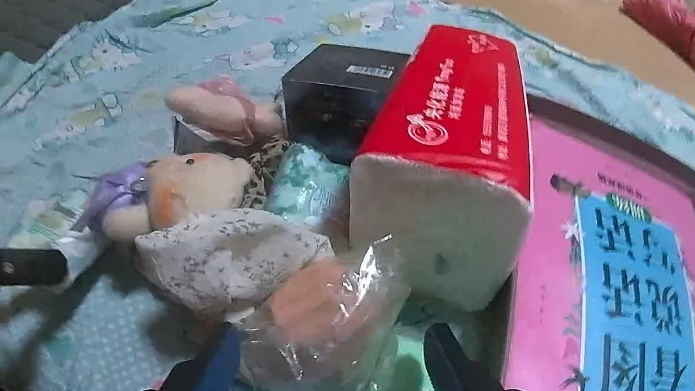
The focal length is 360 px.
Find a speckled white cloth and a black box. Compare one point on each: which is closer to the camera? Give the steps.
Speckled white cloth: at (225, 261), depth: about 12.6 cm
Black box: at (337, 89), depth: about 20.8 cm
Comparison: 12.6 < 20.8
Answer: speckled white cloth
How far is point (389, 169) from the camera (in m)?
0.130
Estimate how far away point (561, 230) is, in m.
0.200
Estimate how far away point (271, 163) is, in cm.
19.5
